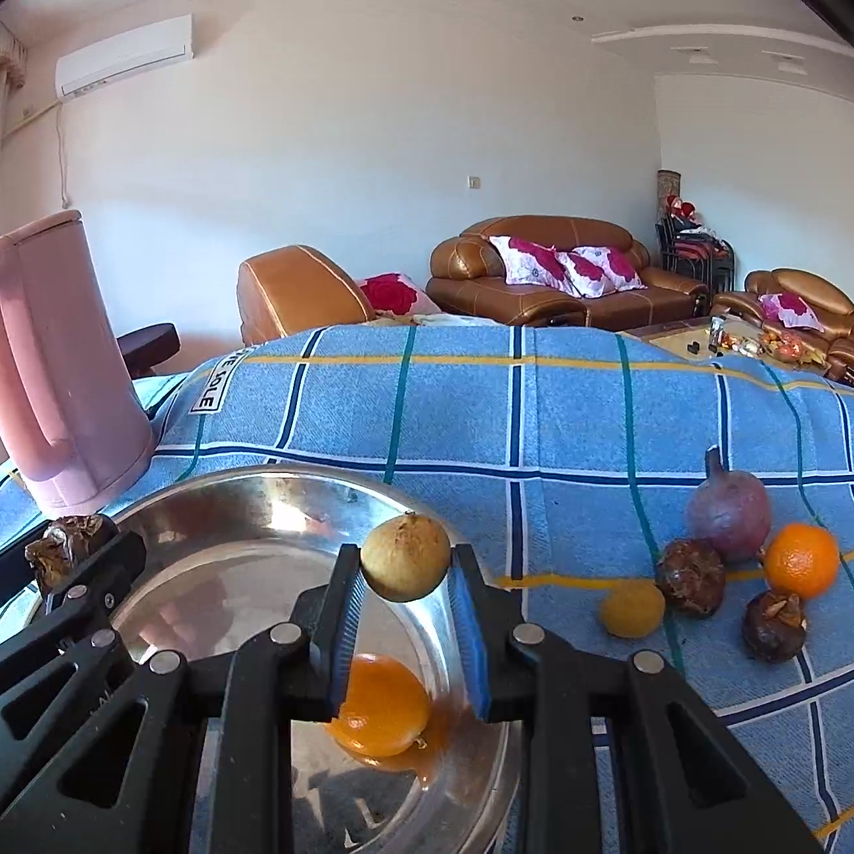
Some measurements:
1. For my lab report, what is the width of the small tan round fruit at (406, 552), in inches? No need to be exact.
1 inch
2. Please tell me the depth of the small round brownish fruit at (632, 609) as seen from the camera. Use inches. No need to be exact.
6 inches
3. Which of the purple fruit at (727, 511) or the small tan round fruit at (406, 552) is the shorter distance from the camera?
The small tan round fruit
